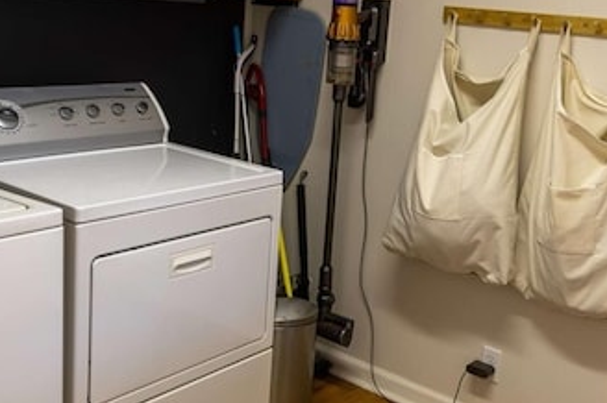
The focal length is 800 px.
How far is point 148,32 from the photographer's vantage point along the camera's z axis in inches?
106

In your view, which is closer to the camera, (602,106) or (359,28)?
(602,106)

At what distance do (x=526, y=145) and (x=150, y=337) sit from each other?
3.93 feet

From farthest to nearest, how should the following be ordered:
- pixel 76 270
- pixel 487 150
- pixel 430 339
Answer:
pixel 430 339 > pixel 487 150 > pixel 76 270

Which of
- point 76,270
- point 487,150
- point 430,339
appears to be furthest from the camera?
point 430,339

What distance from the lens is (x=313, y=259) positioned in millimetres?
3034

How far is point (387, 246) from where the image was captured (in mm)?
2603

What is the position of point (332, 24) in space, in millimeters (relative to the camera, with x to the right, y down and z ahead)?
(94, -575, 2567)

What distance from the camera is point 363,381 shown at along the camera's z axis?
9.67ft

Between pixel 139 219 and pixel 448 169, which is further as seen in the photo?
pixel 448 169

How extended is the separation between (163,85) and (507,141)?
120 cm

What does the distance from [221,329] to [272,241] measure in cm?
29

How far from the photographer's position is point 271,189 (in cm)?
230

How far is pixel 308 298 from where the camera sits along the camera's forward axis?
304 centimetres

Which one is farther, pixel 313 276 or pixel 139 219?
pixel 313 276

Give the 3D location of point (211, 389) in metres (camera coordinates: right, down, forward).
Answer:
(-0.25, 0.52, 2.28)

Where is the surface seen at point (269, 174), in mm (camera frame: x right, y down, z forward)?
(-95, -78, 2287)

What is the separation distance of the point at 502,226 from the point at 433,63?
0.59 m

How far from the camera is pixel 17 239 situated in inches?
68.7

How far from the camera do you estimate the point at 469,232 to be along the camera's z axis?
92.3 inches

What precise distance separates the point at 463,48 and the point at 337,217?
2.60 ft

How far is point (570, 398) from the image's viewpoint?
241cm

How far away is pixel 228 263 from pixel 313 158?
84cm
